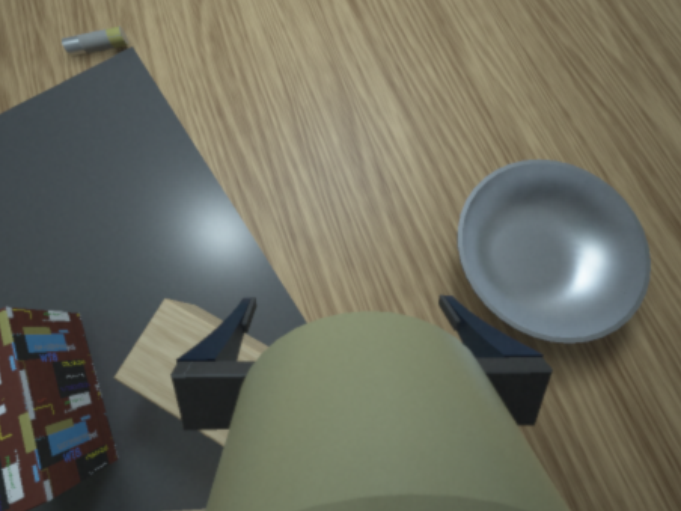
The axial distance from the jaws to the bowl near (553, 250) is 10.2 cm.
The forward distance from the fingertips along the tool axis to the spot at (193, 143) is 16.5 cm.
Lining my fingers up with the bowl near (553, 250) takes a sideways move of 16.1 cm right.
